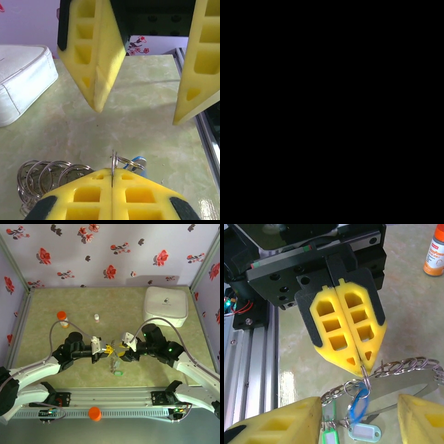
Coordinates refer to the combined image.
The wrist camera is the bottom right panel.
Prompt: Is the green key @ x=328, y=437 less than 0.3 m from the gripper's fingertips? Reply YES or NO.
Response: YES

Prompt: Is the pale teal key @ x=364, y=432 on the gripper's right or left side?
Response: right

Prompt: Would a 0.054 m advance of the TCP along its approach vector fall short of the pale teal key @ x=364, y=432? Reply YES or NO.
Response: YES

